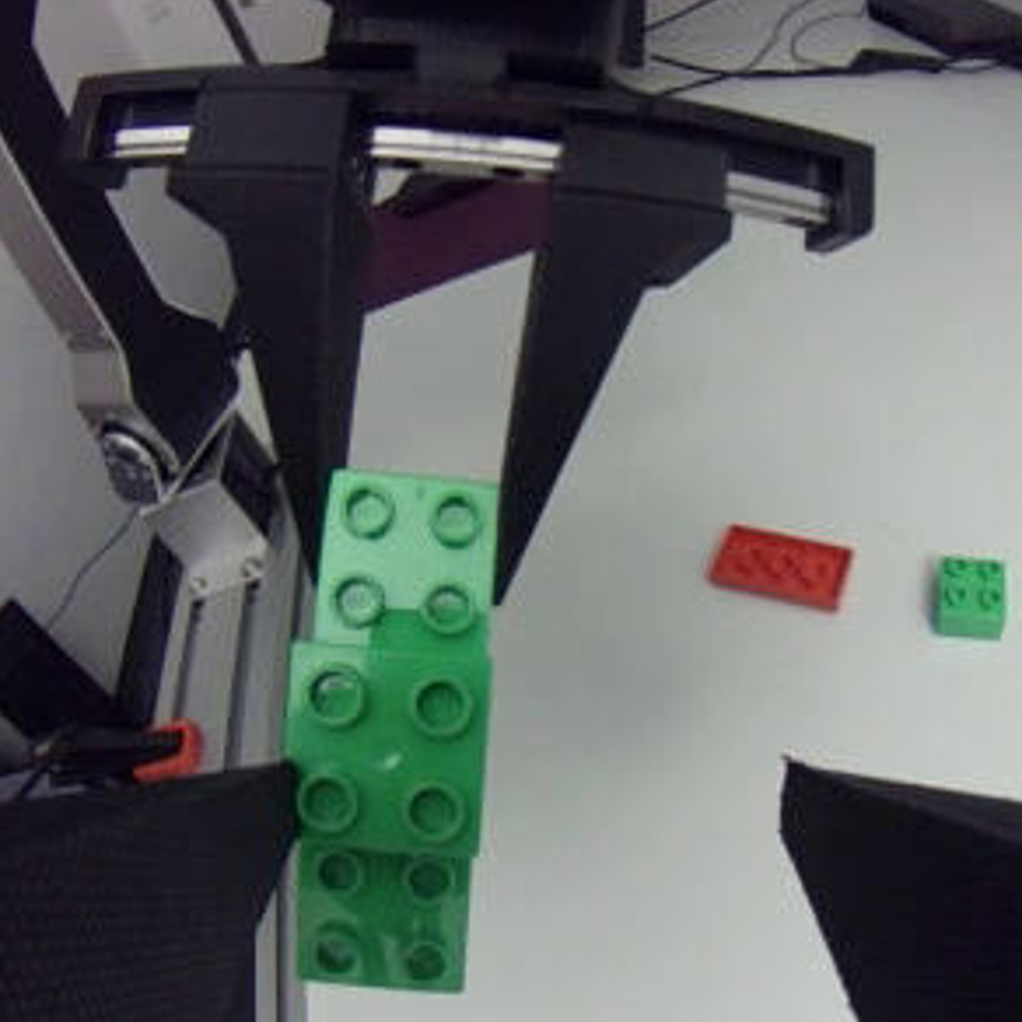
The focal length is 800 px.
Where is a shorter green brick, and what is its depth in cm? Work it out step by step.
Position in the image: (383, 705)
Edge pixels: (284, 740), (486, 757)
Size in the image = √((486 - 284)² + (757 - 740)²) = 203 px
Actual size ≈ 3.3 cm
Distance = focal length × actual size / size in the image = 800 × 3.3 / 203 = 13.0 cm
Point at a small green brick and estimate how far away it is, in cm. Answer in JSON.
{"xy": [383, 922], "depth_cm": 13.1}
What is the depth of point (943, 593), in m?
0.321
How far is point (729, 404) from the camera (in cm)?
45.6
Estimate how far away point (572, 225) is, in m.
0.121
